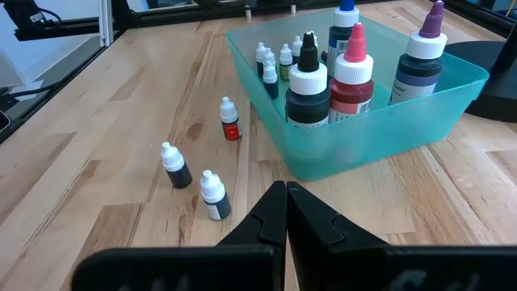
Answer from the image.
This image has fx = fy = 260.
> To move the view from the red bottle at pixel 350,82 over to the white cap at pixel 212,186, should the camera pan right or left?
A. left
B. right
A.
> If the photo were a map with north at the top, would the white cap at pixel 212,186 be north of the red bottle at pixel 350,82?
A. no
B. yes
A.
> Someone behind the camera has a finger on the white cap at pixel 212,186. Should I tell them to slide it left or right to reach the red bottle at pixel 350,82?
A. left
B. right
B.
